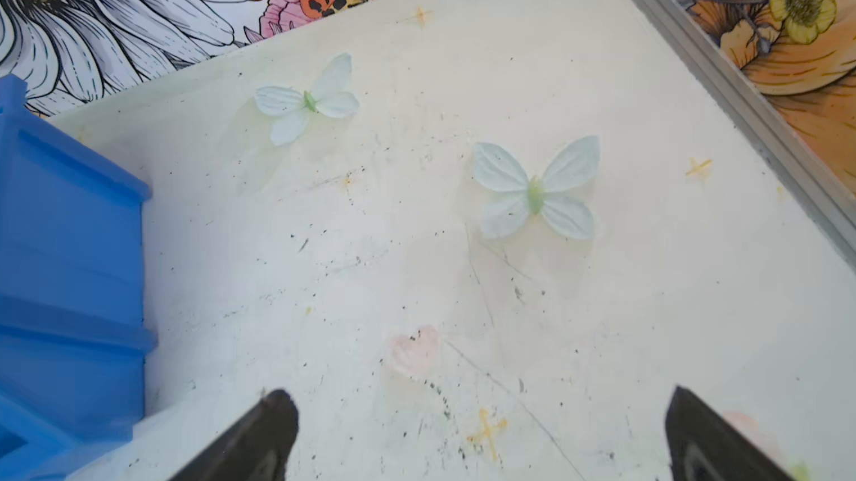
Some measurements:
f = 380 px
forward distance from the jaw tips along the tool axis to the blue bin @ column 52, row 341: 10 cm
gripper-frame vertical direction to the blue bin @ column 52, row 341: down
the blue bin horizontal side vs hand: left
